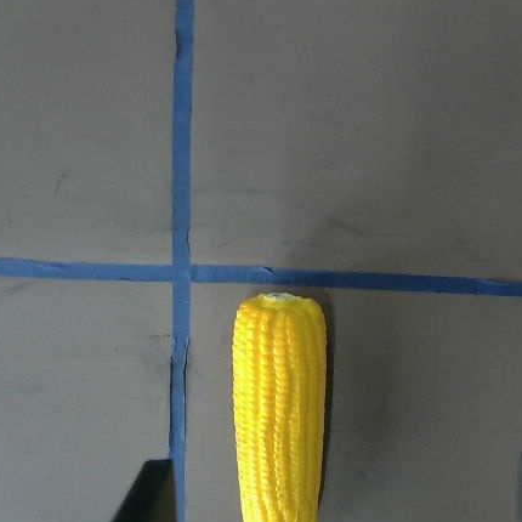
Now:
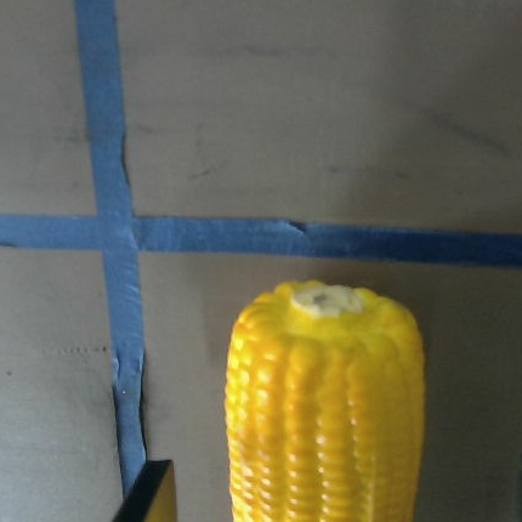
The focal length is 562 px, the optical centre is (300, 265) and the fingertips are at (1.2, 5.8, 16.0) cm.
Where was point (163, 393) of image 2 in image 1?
[197, 361]
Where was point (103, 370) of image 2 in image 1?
[166, 348]
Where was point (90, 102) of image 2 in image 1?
[174, 212]
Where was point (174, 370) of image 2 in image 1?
[203, 347]
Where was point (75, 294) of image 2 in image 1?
[157, 305]
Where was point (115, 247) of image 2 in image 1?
[180, 280]
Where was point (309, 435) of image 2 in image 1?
[269, 348]
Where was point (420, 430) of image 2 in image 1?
[324, 359]
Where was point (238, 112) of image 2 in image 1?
[241, 217]
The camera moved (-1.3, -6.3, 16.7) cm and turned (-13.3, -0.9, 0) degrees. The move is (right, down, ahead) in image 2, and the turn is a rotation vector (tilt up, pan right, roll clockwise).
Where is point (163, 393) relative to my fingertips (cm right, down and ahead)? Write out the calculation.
In image 1: (197, 361)
Lens distortion: small
With the camera's turn undone = (197, 361) rotated by (13.3, 0.9, 0) degrees = (207, 229)
Parallax in y = 229 − 393 = -164 px
Pixels from centre = 229 − 265 = -36 px
Depth = (focal length × move down − pixels from centre × move ahead) ÷ parallax = (562 × (-6.3) − (-36) × 16.7) ÷ (-164) = (-3540.6 − (-601.2)) ÷ (-164) = -2939.4 ÷ (-164) = 17.9 cm
Right of the camera = (x − centre x) × depth ÷ focal length = (163 − 300) × 17.9 ÷ 562 = -4.4 cm
Down from the camera = (y − centre y) × depth ÷ focal length = (393 − 265) × 17.9 ÷ 562 = 4.1 cm
Offset = (right, down, depth) − fingertips = (-4.4, 4.1, 17.9) − (1.2, 5.8, 16.0) = (-5.6, -1.7, 1.9) cm
Between the fingers? no
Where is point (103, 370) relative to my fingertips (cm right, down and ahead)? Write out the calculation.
In image 1: (166, 348)
Lens distortion: small
With the camera's turn undone = (166, 348) rotated by (13.3, 0.9, 0) degrees = (176, 217)
Parallax in y = 217 − 370 = -153 px
Pixels from centre = 217 − 265 = -48 px
Depth = (focal length × move down − pixels from centre × move ahead) ÷ parallax = (562 × (-6.3) − (-48) × 16.7) ÷ (-153) = (-3540.6 − (-801.6)) ÷ (-153) = -2739 ÷ (-153) = 17.9 cm
Right of the camera = (x − centre x) × depth ÷ focal length = (103 − 300) × 17.9 ÷ 562 = -6.3 cm
Down from the camera = (y − centre y) × depth ÷ focal length = (370 − 265) × 17.9 ÷ 562 = 3.3 cm
Offset = (right, down, depth) − fingertips = (-6.3, 3.3, 17.9) − (1.2, 5.8, 16.0) = (-7.5, -2.5, 1.9) cm
Between the fingers? no
